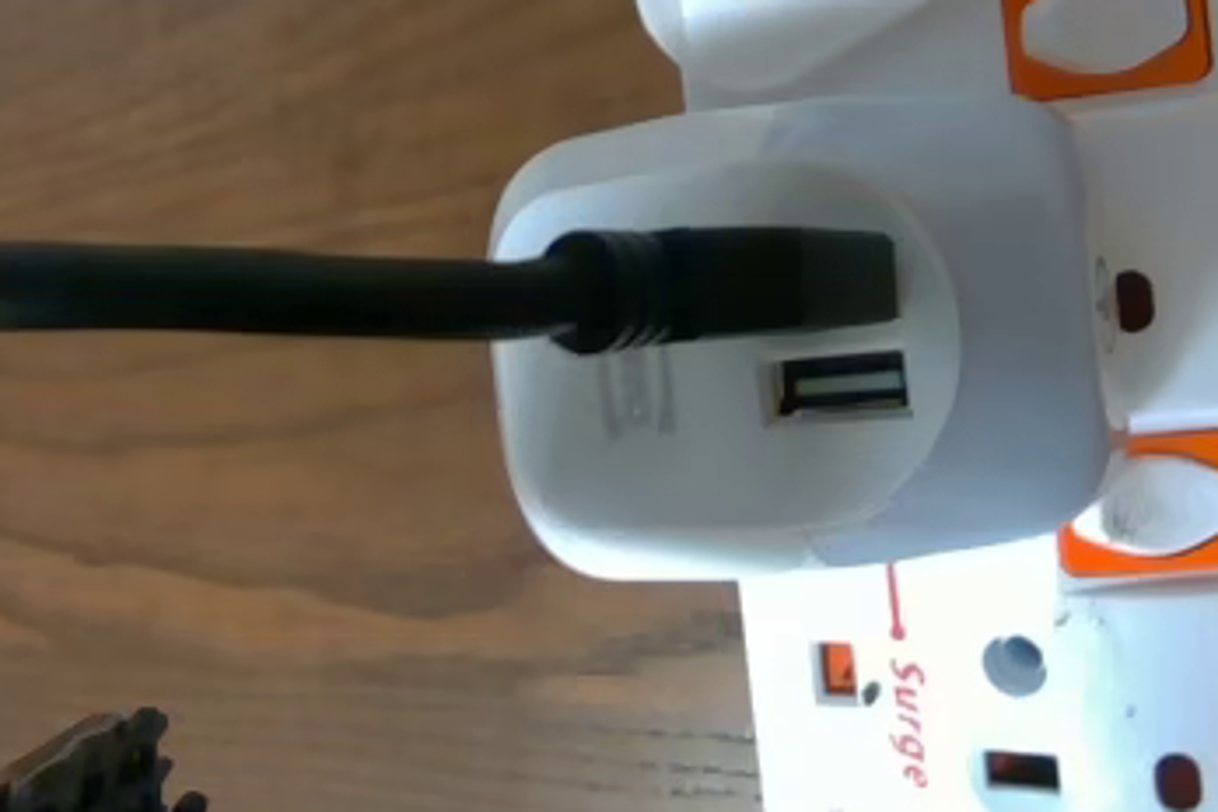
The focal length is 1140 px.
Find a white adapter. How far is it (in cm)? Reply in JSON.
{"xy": [880, 442], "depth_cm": 10.4}
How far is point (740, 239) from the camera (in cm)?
8.2
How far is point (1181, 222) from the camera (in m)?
0.124
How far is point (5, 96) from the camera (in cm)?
26.2
